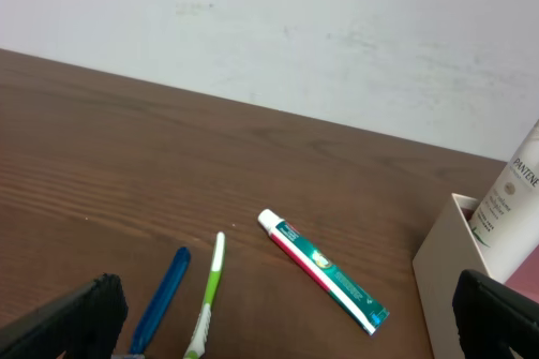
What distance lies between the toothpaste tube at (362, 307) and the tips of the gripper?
About 0.219 m straight-line.
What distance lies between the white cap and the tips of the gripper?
About 0.248 m straight-line.
